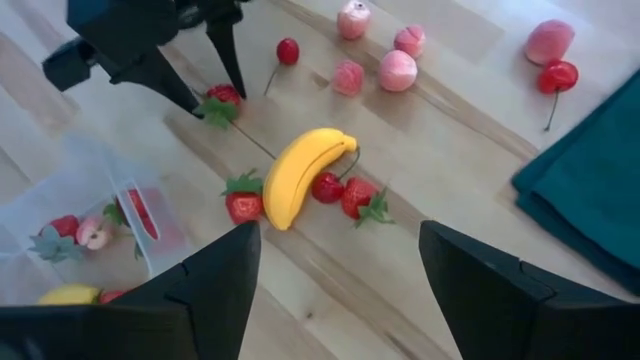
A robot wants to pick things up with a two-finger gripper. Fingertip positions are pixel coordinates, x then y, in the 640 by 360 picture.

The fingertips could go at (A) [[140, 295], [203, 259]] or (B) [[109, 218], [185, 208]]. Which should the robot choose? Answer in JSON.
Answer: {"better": "B", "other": "off_balance"}

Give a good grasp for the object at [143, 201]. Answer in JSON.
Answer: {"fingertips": [[133, 262], [159, 165]]}

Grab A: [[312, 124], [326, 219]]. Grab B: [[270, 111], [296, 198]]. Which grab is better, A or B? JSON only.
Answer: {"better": "A", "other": "finger_hits_object"}

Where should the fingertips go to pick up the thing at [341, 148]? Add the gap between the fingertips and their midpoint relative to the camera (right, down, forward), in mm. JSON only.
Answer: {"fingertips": [[293, 131], [322, 222]], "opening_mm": 84, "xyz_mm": [-10, -3, 277]}

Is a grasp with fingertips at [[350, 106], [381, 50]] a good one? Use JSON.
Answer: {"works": false, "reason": "slips"}

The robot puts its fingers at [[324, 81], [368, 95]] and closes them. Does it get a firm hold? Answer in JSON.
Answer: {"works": true}

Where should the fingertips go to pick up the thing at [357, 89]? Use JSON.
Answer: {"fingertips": [[330, 95], [367, 70]]}

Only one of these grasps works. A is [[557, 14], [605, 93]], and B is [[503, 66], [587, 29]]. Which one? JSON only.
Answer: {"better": "B", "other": "slips"}

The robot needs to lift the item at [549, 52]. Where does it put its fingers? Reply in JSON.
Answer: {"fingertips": [[530, 23], [572, 103]]}

